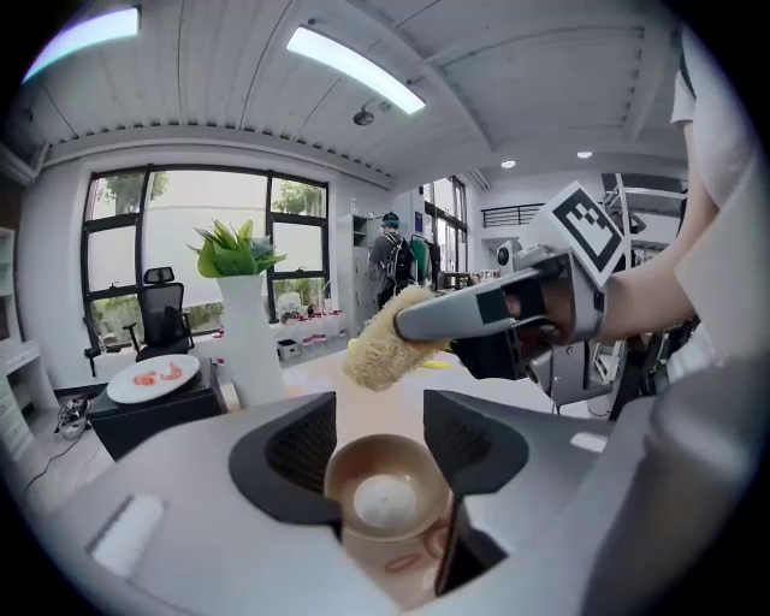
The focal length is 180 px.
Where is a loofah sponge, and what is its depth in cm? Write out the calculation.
Pixel: (380, 356)
Endpoints: (376, 315), (412, 368)
Size in pixels = sqrt((412 - 376)^2 + (368 - 315)^2) = 64 px
Physical size: about 5.1 cm
Distance = focal length * physical size / size in pixels = 180 * 5.1 / 64 = 14.3 cm
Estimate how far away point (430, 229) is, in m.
4.824
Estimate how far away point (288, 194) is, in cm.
229.6
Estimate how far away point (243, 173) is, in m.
1.802
